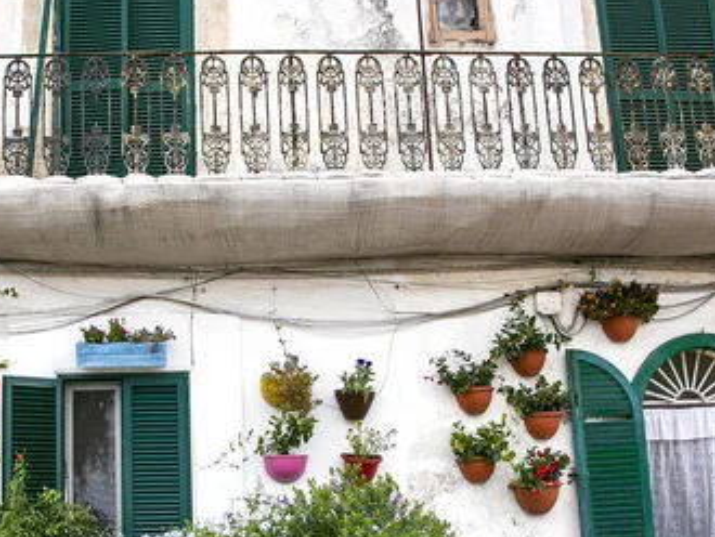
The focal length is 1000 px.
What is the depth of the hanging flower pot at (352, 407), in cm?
798.8
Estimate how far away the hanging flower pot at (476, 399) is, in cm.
802.3
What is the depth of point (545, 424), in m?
8.031
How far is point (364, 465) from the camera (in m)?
7.875
